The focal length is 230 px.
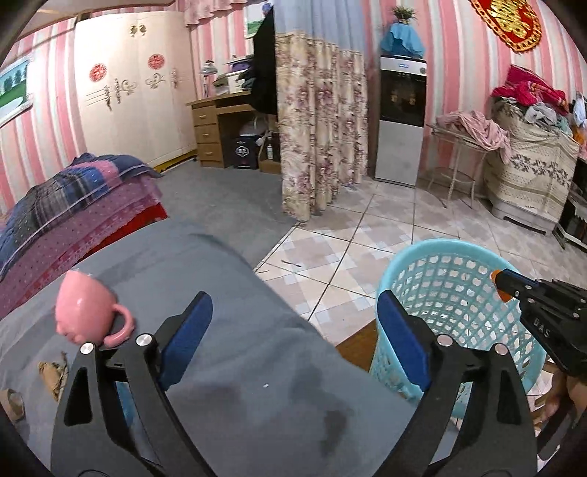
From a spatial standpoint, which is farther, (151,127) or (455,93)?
(151,127)

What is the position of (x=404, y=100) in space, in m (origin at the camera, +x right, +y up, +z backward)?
(0.806, 0.967, -1.300)

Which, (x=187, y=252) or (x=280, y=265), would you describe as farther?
(x=280, y=265)

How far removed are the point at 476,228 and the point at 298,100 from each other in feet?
4.294

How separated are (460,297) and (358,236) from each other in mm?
837

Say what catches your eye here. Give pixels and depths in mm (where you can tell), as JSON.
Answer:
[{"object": "tiled floor", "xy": [349, 257], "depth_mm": 1002}, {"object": "blue basket", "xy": [449, 250], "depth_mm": 277}, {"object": "pink mug", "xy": [86, 314]}]

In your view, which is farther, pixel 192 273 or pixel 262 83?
pixel 262 83

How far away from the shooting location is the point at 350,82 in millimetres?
1085

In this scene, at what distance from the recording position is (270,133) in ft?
5.807

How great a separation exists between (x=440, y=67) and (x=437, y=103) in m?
0.342

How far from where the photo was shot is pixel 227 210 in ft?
4.656

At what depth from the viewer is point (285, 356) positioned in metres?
0.174

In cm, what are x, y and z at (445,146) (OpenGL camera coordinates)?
(127.6, 73.2, -149.1)

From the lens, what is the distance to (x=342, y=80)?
105.3cm

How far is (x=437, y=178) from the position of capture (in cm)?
158.5

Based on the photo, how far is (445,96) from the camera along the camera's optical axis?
4.262 feet

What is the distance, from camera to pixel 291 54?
71.0 cm

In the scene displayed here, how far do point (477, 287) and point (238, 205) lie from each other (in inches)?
54.84
